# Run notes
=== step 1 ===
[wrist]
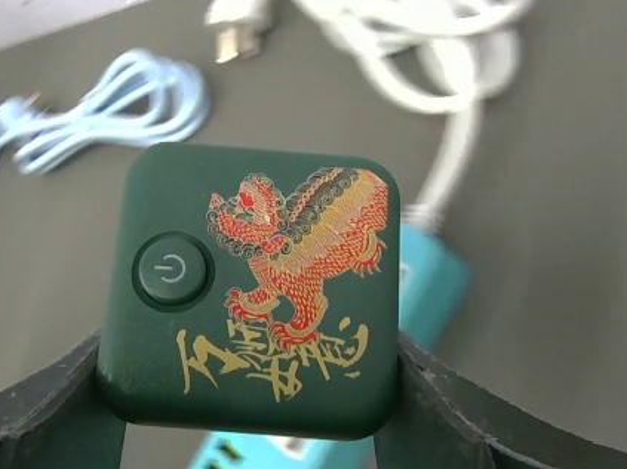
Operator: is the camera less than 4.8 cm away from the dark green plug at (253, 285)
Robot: no
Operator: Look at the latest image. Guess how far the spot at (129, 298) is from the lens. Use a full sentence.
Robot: The distance between the lens and the spot at (129, 298) is 10.5 cm.
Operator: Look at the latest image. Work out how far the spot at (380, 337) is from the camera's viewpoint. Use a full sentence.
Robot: Looking through the camera, the spot at (380, 337) is about 10.8 cm away.
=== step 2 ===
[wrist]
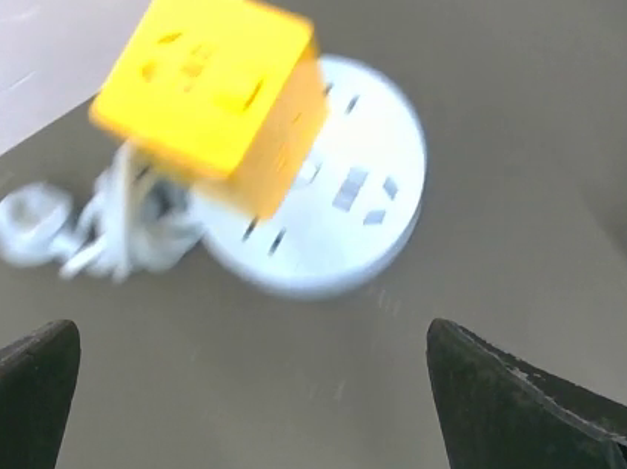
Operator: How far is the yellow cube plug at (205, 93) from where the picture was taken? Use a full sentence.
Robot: Measured from the camera, the yellow cube plug at (205, 93) is 18.7 cm away.
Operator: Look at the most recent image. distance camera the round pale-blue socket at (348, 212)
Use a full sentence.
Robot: The z-distance from the camera to the round pale-blue socket at (348, 212) is 23.4 cm.
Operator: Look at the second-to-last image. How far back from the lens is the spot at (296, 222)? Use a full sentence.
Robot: Measured from the camera, the spot at (296, 222) is 11.1 cm away.
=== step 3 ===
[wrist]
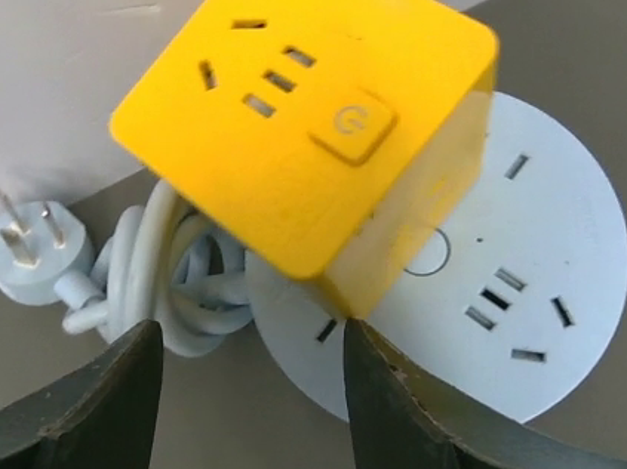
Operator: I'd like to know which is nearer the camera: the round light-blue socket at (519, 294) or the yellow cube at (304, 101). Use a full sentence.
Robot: Comparing the round light-blue socket at (519, 294) and the yellow cube at (304, 101), the smaller distance from the camera belongs to the yellow cube.
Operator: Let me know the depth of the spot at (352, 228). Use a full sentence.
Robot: In this image, the depth of the spot at (352, 228) is roughly 10.3 cm.
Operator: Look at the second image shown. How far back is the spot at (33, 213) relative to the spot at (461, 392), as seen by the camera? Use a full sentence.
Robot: The front-to-back separation from the spot at (461, 392) back to the spot at (33, 213) is 13.6 cm.
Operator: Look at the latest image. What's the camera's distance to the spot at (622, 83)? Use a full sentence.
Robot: Looking through the camera, the spot at (622, 83) is about 19.0 cm away.
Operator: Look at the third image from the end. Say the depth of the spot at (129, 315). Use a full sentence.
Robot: The distance from the camera to the spot at (129, 315) comes out to 10.4 cm.
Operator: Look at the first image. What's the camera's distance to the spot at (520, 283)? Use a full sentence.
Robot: The camera is separated from the spot at (520, 283) by 22.8 cm.
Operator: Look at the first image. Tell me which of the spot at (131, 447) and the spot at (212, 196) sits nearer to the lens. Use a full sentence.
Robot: Between the spot at (131, 447) and the spot at (212, 196), the one that comes first in depth is the spot at (212, 196).
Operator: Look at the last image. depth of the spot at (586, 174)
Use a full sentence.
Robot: Looking through the camera, the spot at (586, 174) is about 15.2 cm away.
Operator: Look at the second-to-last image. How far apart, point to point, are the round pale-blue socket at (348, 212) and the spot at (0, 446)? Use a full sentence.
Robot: The real-world distance between the round pale-blue socket at (348, 212) and the spot at (0, 446) is approximately 15.9 cm.
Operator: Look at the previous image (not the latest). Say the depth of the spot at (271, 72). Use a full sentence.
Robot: From where the picture was taken, the spot at (271, 72) is about 18.5 cm away.
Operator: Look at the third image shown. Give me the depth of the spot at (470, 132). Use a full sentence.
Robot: The range from the camera to the spot at (470, 132) is 12.2 cm.
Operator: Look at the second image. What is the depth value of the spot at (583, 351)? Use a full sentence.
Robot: The spot at (583, 351) has a depth from the camera of 23.8 cm.
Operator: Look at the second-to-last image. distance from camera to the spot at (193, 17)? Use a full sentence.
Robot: As far as I can tell, the spot at (193, 17) is 19.3 cm from the camera.
